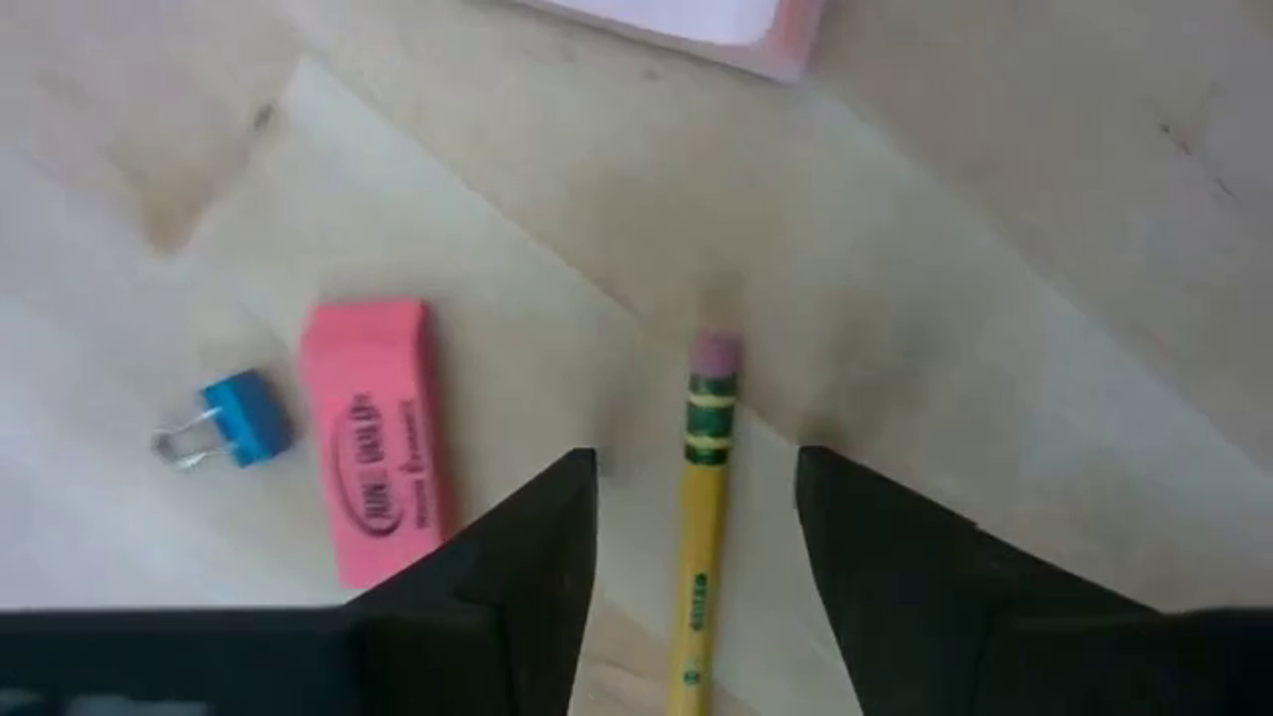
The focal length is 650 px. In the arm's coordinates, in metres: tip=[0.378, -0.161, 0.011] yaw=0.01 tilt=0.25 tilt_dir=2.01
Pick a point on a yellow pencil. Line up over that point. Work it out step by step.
Yellow pencil: pixel (701, 537)
Going straight down, the gripper lands at: (701, 476)
Gap right in the picture ≈ 0.000 m
Gap up in the picture ≈ -0.009 m
Picture right, in the arm's axes = (cos(yaw), sin(yaw)) = (cos(0.01), sin(0.01)) = (1.000, 0.010)
Picture up, in the arm's axes = (-sin(yaw), cos(yaw)) = (-0.010, 1.000)
Move = gap right × picture right + gap up × picture up = 0.000 × (1.000, 0.010) + (-0.009) × (-0.010, 1.000) = (0.000, -0.009) m
Target = tip + move = (0.378, -0.161) + (0.000, -0.009) = (0.378, -0.170) m
Distance to move = √(0.000² + (-0.009)²) = 0.009 m
Lined up before the move (within 0.02 m)? 0.009 < 0.02, so yes
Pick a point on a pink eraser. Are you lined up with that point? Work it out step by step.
Pink eraser: pixel (368, 464)
Going straight down, the gripper lands at: (701, 476)
Gap right in the picture ≈ -0.054 m
Gap up in the picture ≈ 0.004 m
Picture right, in the arm's axes = (cos(yaw), sin(yaw)) = (cos(0.01), sin(0.01)) = (1.000, 0.010)
Picture up, in the arm's axes = (-sin(yaw), cos(yaw)) = (-0.010, 1.000)
Move = gap right × picture right + gap up × picture up = -0.054 × (1.000, 0.010) + 0.004 × (-0.010, 1.000) = (-0.054, 0.003) m
Target = tip + move = (0.378, -0.161) + (-0.054, 0.003) = (0.324, -0.158) m
Distance to move = √((-0.054)² + 0.003²) = 0.054 m
Lined up (within 0.02 m)? 0.054 ≥ 0.02, so no
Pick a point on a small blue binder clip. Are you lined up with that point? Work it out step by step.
Small blue binder clip: pixel (215, 422)
Going straight down, the gripper lands at: (701, 476)
Gap right in the picture ≈ -0.083 m
Gap up in the picture ≈ 0.009 m
Picture right, in the arm's axes = (cos(yaw), sin(yaw)) = (cos(0.01), sin(0.01)) = (1.000, 0.010)
Picture up, in the arm's axes = (-sin(yaw), cos(yaw)) = (-0.010, 1.000)
Move = gap right × picture right + gap up × picture up = -0.083 × (1.000, 0.010) + 0.009 × (-0.010, 1.000) = (-0.083, 0.008) m
Target = tip + move = (0.378, -0.161) + (-0.083, 0.008) = (0.295, -0.153) m
Distance to move = √((-0.083)² + 0.008²) = 0.083 m
Lined up (within 0.02 m)? 0.083 ≥ 0.02, so no
